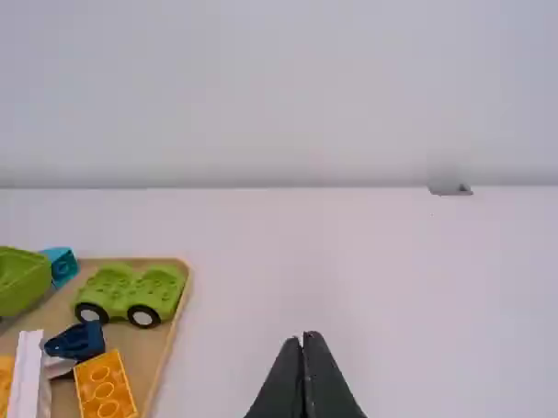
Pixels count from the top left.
The wooden tray at pixel <138, 341> sideways from the fingers: how far? Answer in a sentence.
The TCP must translate sideways to align with the wooden tray at pixel <138, 341>, by 5.7 inches left.
Along the gripper frame's vertical axis, how far is the orange studded brick at pixel <107, 395> from where the gripper points? Answer in a sentence.
To line the gripper up with the orange studded brick at pixel <107, 395> in its own frame, it must move 5.7 inches down.
How far away along the pointing direction is the teal brick at pixel <60, 266> from the gripper fingertips? Answer in a sentence.
Depth-wise, along the approach, the teal brick at pixel <60, 266> lies in front of the fingers by 9.5 inches.
Along the approach vector, what's the offset from the TCP to the wooden tray at pixel <138, 341>? Answer in a sentence.
Measured along the approach axis, the fingertips are short of the wooden tray at pixel <138, 341> by 6.6 inches.
How far must the fingertips go to be at the rounded green block at pixel <23, 279>? Answer in a sentence.
The separation between the fingertips and the rounded green block at pixel <23, 279> measures 13.2 inches.
The orange studded brick at pixel <107, 395>, relative to the gripper: left side or right side? Answer in a sentence.
In the photo, the orange studded brick at pixel <107, 395> is found to the left of the gripper.
What is the lateral distance, with direction, from the gripper tips to the teal brick at pixel <60, 266>? Answer in a sentence.
I need to move sideways to line up with the teal brick at pixel <60, 266>, and the move is 9.9 inches left.
